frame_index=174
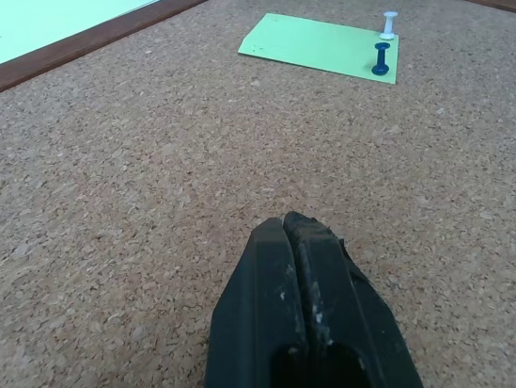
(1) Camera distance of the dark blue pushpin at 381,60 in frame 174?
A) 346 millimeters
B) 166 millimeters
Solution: B
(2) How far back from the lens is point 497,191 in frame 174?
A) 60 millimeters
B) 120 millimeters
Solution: B
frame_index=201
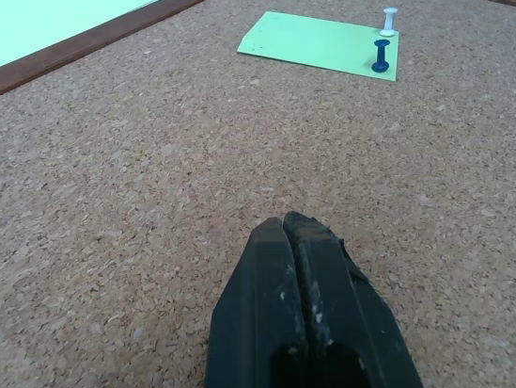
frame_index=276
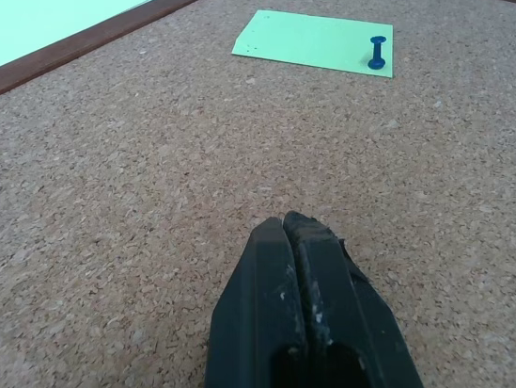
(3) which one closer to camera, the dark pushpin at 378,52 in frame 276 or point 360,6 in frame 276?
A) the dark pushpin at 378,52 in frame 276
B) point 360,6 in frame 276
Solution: A
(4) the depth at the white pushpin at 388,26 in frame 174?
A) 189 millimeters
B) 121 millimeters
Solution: A
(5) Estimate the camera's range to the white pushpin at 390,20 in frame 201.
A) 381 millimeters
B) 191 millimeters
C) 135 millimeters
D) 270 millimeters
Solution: B
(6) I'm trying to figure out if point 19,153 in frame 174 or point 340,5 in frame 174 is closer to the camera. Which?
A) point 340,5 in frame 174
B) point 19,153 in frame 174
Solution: B
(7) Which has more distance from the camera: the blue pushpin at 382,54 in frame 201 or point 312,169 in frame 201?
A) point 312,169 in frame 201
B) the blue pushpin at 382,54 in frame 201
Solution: B
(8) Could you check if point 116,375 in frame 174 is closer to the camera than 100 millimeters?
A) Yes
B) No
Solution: A
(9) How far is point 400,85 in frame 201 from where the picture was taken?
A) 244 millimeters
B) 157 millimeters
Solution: B
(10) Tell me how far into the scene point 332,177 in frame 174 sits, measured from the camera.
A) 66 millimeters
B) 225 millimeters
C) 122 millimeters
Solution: C
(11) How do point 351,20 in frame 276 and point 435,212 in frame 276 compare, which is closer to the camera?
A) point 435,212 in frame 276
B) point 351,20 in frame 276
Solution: A
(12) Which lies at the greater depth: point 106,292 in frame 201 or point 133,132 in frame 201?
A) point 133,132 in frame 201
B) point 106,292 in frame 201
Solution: A
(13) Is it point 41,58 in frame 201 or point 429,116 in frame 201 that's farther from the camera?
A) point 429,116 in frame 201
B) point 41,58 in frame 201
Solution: B
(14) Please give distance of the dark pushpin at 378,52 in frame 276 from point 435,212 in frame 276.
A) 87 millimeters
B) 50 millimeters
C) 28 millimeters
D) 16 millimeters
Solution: A
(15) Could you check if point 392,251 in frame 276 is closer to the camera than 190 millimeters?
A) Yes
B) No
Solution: A
